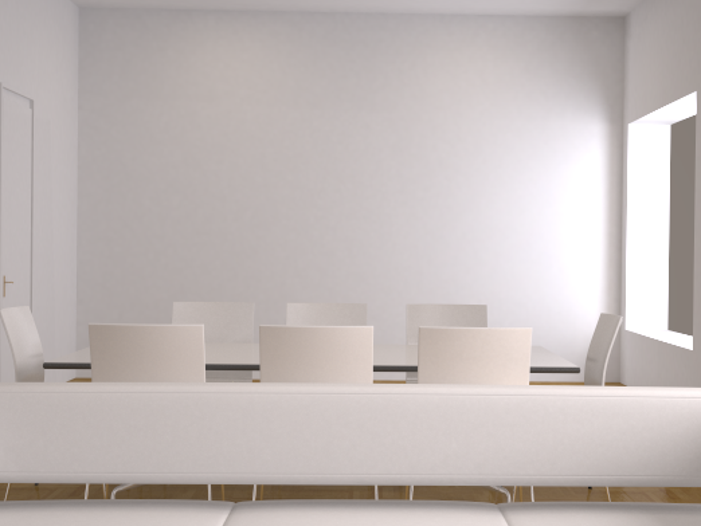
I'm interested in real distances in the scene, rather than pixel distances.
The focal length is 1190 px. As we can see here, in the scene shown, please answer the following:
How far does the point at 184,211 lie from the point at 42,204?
1573 millimetres

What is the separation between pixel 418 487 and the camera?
6.22 metres

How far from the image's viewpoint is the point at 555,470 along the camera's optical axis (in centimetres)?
325

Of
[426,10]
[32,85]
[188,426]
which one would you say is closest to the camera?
[188,426]

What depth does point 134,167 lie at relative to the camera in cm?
1138

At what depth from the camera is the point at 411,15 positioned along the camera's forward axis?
11320 mm

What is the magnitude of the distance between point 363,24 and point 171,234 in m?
2.70

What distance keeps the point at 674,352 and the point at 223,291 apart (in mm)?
4323

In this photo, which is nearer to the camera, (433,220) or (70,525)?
(70,525)

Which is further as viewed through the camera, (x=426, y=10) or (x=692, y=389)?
(x=426, y=10)

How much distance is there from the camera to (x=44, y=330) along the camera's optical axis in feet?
33.8

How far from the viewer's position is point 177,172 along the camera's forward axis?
11374 mm

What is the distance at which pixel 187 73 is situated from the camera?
1136 cm

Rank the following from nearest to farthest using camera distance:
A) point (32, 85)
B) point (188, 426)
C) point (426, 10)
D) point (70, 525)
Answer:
point (70, 525) < point (188, 426) < point (32, 85) < point (426, 10)

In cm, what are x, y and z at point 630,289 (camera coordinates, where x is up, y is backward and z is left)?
(-25, -1109, -263)

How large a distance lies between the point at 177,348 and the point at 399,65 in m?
6.85

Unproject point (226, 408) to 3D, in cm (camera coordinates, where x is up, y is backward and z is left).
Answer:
(-40, -329, 34)

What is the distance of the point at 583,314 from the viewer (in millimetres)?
11326

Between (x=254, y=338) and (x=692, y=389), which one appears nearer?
(x=692, y=389)

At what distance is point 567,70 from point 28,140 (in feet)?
16.4

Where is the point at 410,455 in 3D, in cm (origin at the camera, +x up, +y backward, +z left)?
(-53, -326, -16)

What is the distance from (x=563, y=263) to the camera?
11.3 meters

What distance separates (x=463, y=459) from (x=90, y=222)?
864cm
